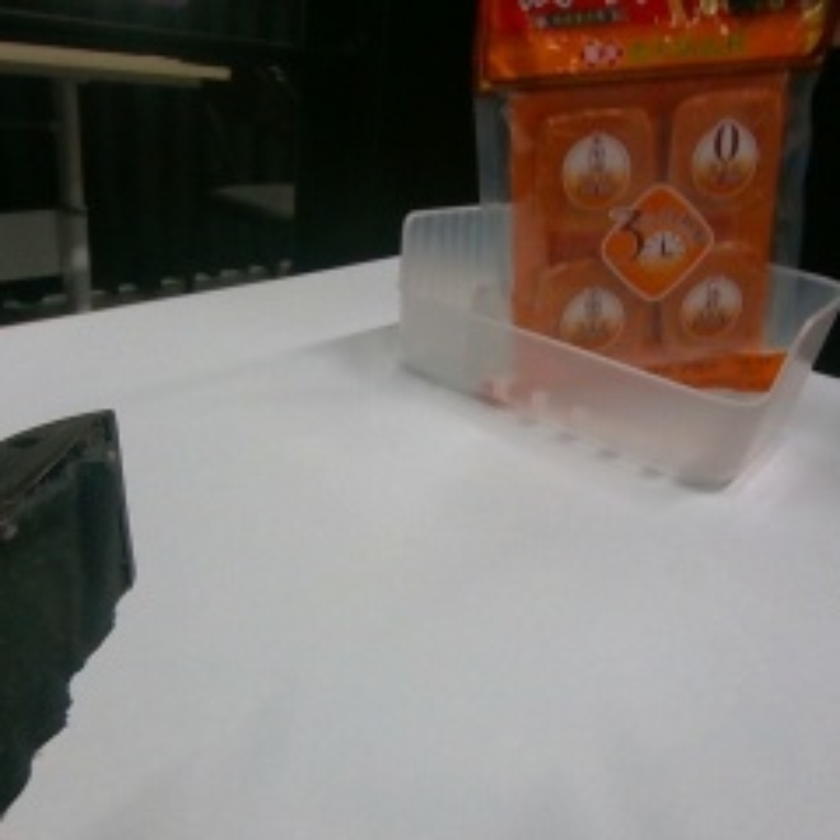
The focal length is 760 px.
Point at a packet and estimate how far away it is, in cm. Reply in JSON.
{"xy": [645, 96], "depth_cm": 39.0}
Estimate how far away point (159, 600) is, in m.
0.26
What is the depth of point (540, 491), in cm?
36.0
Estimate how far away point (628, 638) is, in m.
0.27
